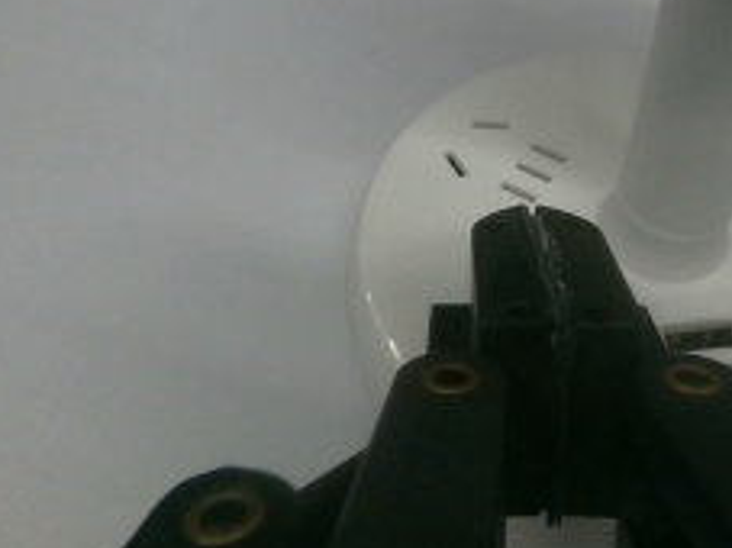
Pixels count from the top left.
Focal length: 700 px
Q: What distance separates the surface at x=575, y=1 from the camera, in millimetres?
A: 220
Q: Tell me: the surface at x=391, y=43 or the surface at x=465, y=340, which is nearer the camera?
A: surface at x=465, y=340
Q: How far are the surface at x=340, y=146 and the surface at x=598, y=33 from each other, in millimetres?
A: 92
